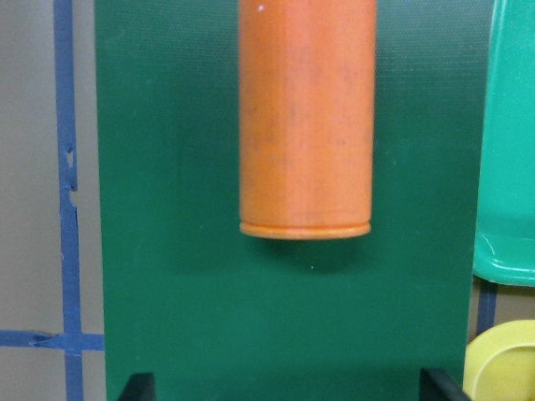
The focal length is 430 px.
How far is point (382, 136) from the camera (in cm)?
16.8
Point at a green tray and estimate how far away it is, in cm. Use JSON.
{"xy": [513, 207], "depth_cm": 23.7}
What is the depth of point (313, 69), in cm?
13.3
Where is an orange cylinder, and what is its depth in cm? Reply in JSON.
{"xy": [308, 51], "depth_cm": 13.2}
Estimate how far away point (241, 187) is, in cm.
15.4
